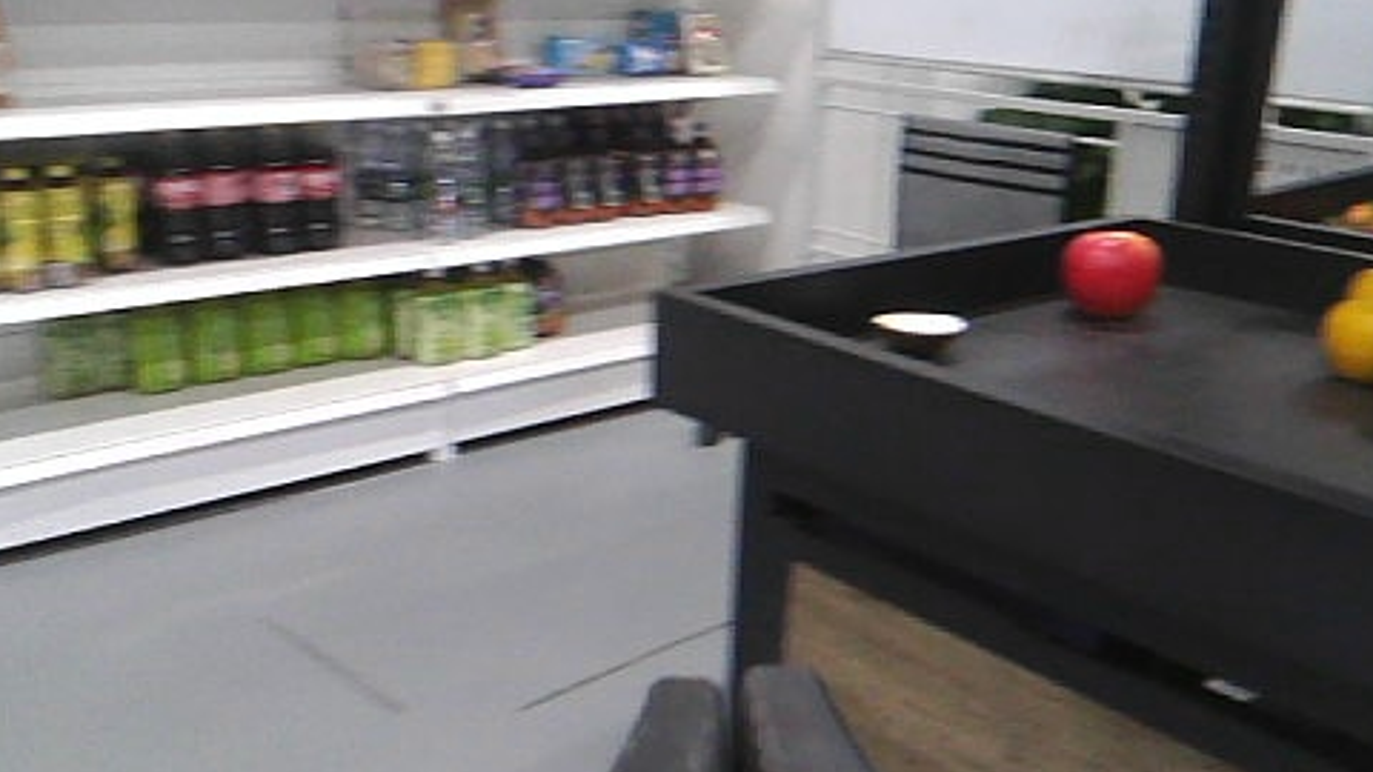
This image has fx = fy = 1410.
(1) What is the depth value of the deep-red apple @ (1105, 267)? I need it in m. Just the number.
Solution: 1.39
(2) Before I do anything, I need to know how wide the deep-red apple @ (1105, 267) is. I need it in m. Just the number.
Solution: 0.09
